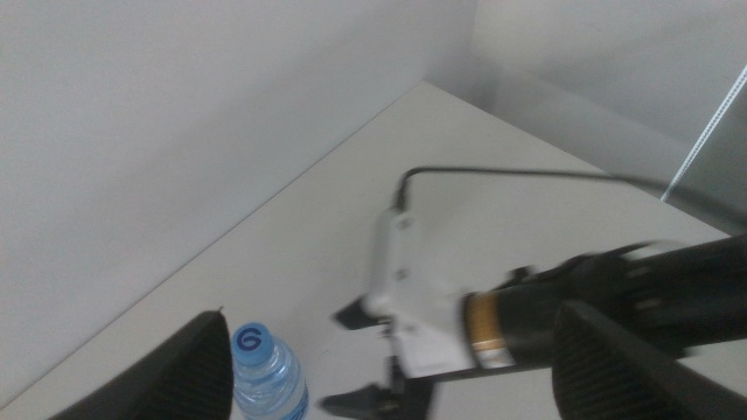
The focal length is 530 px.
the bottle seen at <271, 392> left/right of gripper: Left.
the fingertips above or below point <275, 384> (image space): Above.
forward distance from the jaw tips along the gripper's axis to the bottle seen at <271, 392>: 0.259 meters.
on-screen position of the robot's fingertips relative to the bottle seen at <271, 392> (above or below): Above.
